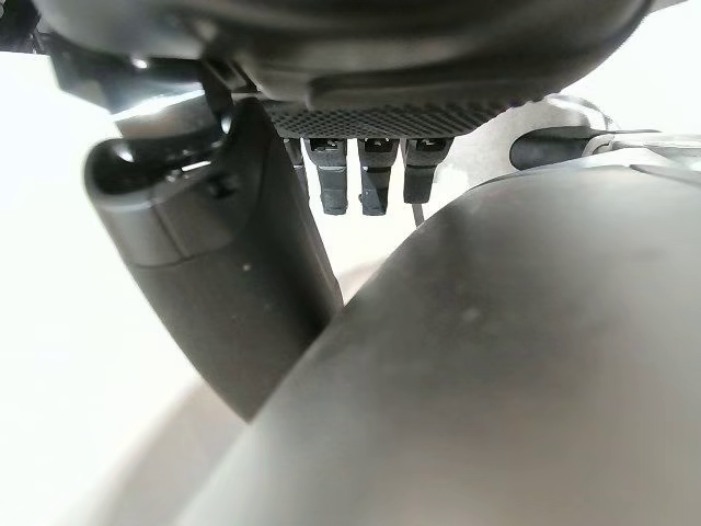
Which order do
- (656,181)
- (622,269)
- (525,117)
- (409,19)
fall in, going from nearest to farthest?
(409,19), (622,269), (656,181), (525,117)

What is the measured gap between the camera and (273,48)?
48mm

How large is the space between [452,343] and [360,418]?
23mm

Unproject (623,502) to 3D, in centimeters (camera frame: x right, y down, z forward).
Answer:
(3.4, 2.8, 4.0)

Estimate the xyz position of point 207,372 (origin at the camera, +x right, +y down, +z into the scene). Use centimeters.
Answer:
(-3.1, 2.1, 7.2)

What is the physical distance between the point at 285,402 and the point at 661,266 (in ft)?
0.276

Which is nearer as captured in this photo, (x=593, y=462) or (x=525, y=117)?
(x=593, y=462)

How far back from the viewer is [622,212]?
9.0 centimetres

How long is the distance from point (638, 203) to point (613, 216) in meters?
0.011

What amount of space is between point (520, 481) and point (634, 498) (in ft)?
0.042

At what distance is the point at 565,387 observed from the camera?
0.053m

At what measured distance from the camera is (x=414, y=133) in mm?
82

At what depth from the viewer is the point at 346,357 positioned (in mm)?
69

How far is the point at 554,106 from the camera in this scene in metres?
0.576

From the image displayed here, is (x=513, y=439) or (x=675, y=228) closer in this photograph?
(x=513, y=439)

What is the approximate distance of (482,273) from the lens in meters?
0.081

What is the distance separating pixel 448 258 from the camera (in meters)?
0.090

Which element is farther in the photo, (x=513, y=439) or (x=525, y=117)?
(x=525, y=117)

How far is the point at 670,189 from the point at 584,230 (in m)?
0.038

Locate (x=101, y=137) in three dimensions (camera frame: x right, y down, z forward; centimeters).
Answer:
(-17.6, -9.6, 23.7)

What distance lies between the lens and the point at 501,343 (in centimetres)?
6.3

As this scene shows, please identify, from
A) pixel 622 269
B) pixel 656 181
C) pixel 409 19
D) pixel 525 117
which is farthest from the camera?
pixel 525 117
